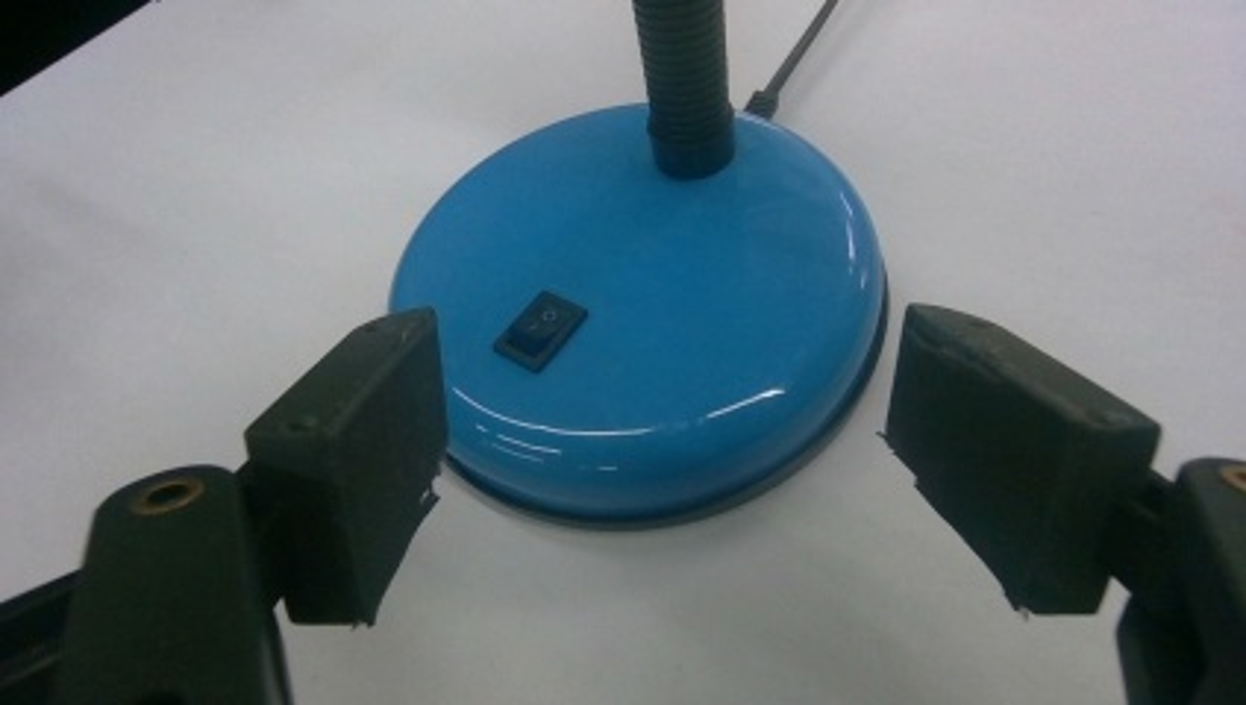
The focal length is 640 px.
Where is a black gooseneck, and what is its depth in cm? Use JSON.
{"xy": [683, 74], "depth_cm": 16.1}
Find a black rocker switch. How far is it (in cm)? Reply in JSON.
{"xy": [539, 324], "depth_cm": 16.1}
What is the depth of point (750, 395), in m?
0.145
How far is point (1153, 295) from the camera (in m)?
0.166
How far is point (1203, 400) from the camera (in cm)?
14.9
